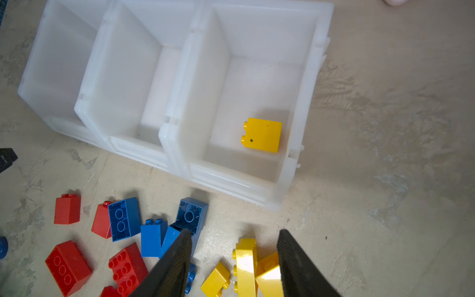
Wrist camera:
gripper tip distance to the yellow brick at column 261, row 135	5 inches.
